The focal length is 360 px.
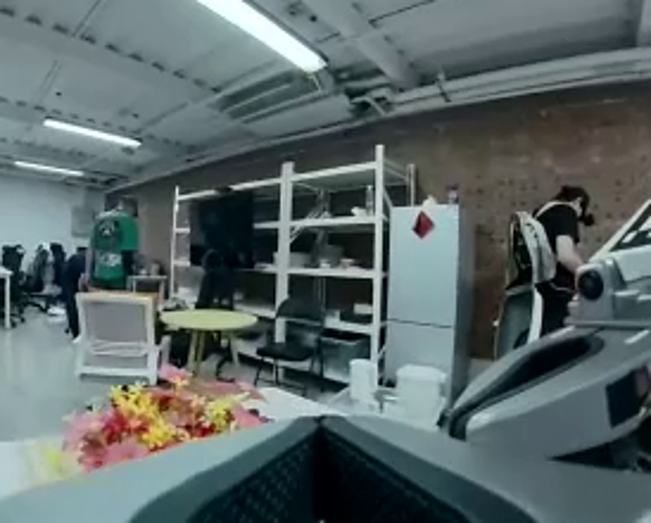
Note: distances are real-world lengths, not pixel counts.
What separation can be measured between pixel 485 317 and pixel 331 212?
1760 millimetres

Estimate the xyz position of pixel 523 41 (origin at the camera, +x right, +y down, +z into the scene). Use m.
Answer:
(1.554, -1.691, 2.309)

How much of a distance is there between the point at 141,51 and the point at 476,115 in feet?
9.621

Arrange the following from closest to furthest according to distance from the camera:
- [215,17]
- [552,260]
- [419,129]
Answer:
1. [552,260]
2. [215,17]
3. [419,129]

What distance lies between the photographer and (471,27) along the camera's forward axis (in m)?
2.249

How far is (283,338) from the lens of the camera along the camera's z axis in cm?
311.8

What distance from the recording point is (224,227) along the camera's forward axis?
10.210 ft

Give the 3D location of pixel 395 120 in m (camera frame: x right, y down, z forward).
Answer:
(0.665, -1.327, 3.190)

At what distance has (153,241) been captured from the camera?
476.6 centimetres

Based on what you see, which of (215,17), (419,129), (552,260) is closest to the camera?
(552,260)

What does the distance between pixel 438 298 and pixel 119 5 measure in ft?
10.093

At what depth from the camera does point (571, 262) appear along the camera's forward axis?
1636 millimetres

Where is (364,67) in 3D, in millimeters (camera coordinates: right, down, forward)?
(360, -1730, 2940)

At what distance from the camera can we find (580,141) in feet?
7.558

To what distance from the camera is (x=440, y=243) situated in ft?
7.734

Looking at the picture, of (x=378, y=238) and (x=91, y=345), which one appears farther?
(x=378, y=238)

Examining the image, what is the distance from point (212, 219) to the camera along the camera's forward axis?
324.8 centimetres

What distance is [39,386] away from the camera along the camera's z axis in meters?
2.215

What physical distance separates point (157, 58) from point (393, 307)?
9.593ft

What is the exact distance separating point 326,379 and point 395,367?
27.14 inches

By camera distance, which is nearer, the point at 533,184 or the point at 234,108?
the point at 533,184

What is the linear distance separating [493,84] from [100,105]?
407.7 centimetres
